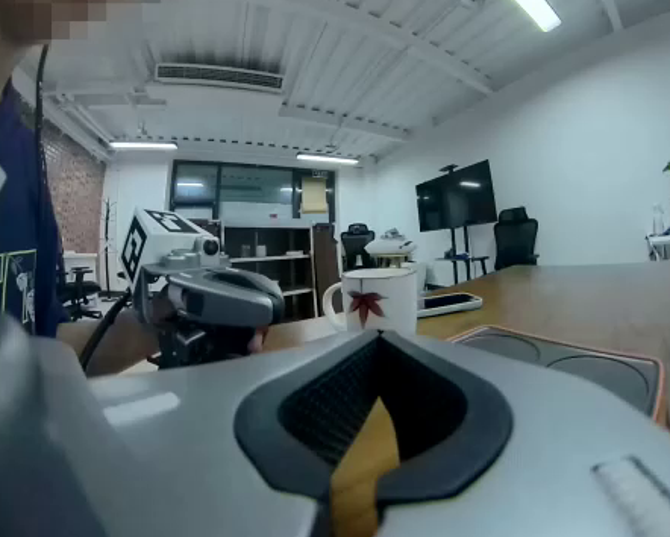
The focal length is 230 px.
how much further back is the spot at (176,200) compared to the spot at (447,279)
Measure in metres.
approx. 1.0m
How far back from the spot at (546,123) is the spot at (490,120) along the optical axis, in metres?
approx. 0.6m
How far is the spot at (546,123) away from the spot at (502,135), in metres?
approx. 0.6m
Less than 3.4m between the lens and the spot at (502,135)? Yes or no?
yes
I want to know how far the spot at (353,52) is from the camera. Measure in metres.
approx. 1.8m
